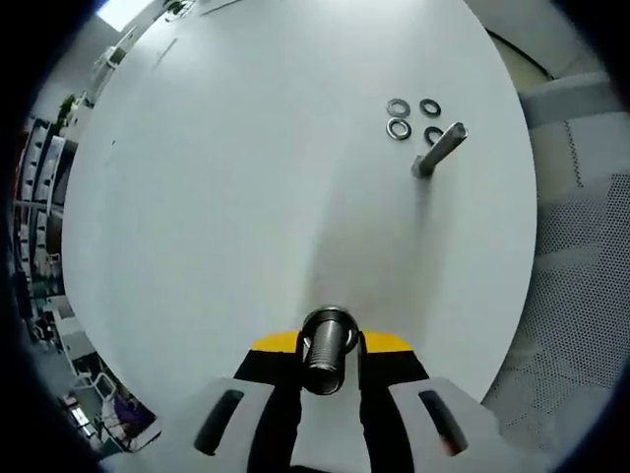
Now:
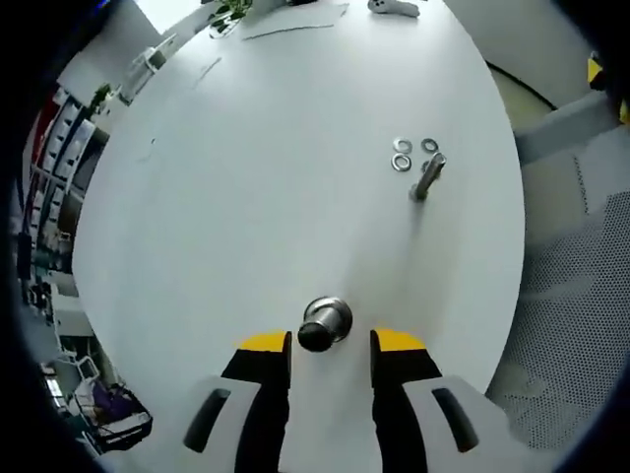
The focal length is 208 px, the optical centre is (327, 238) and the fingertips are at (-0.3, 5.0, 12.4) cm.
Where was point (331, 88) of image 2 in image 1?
[306, 49]
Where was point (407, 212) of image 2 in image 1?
[410, 191]
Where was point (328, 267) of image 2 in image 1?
[324, 259]
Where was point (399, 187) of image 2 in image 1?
[398, 160]
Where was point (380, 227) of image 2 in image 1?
[380, 210]
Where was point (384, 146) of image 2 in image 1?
[376, 110]
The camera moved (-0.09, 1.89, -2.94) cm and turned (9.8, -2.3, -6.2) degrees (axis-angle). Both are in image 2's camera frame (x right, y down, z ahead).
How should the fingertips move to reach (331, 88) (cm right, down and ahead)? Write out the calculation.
In image 1: (306, 49)
Lens distortion: too large to triangulate
Estimated depth ≈ 21.3 cm
Right of the camera ≈ 0.5 cm
Down from the camera ≈ -19.0 cm
From the fingertips = (right, down, depth) - fingertips = (0.5, -19.0, 21.3) - (-0.3, 5.0, 12.4) = (0.8, -24.0, 8.9) cm
Between the fingers? no
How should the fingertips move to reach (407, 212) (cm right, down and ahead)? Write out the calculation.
In image 1: (410, 191)
Lens distortion: small
With the camera's turn undone = (410, 191) rotated by (-9.8, 2.3, 6.2) degrees = (421, 236)
Shift in y = 236 - 212 = 24 px
Pixels from centre = 236 - 238 = -2 px
Depth = (focal length × move down - pixels from centre × move ahead) / shift = (208 × 1.89 - (-2) × (-2.94)) / 24 = (393.12 - 5.88) / 24 = 387.24 / 24 = 16.1 cm
Right of the camera ≈ 6.5 cm
Down from the camera ≈ -2.2 cm
From the fingertips = (right, down, depth) - fingertips = (6.5, -2.2, 16.1) - (-0.3, 5.0, 12.4) = (6.8, -7.2, 3.7) cm
Between the fingers? no
